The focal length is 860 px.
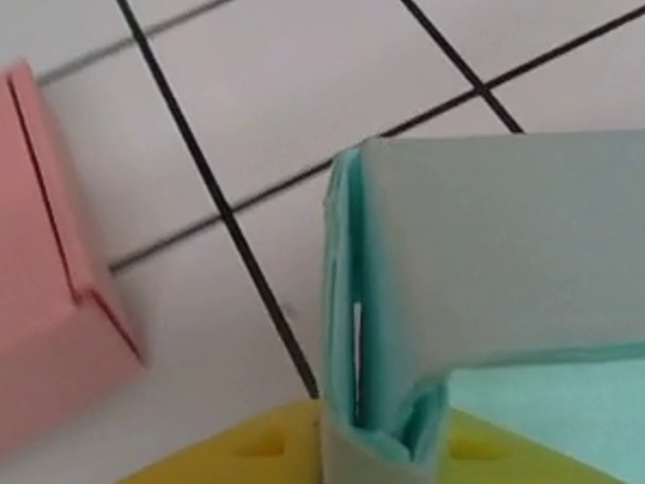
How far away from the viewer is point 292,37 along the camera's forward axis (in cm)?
33.0

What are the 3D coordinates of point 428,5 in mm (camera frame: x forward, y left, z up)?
(327, -42, 93)

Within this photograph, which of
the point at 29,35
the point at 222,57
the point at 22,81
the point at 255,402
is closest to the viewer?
the point at 255,402

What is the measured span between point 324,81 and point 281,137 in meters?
0.03

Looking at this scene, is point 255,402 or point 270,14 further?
point 270,14

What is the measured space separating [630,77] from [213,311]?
163 millimetres

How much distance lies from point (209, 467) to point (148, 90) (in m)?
0.27

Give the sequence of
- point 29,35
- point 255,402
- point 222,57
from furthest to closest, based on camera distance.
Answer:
1. point 29,35
2. point 222,57
3. point 255,402

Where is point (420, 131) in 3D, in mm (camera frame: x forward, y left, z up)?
(295, -34, 39)

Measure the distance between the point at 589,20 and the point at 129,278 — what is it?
0.19m

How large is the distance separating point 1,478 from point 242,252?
9.5 cm

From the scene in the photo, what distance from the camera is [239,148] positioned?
30.5 cm

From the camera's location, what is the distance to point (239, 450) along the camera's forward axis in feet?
0.27

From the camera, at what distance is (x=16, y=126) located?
10.57 inches

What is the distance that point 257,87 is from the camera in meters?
0.32

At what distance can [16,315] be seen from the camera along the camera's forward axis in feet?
0.76

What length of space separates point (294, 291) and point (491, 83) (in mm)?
104

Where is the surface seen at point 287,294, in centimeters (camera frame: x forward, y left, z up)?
(27.1, 1.1, -1.5)

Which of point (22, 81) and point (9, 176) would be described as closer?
point (9, 176)

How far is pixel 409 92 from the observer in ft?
1.00

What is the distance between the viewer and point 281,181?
0.29 metres

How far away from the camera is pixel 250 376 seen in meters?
0.26
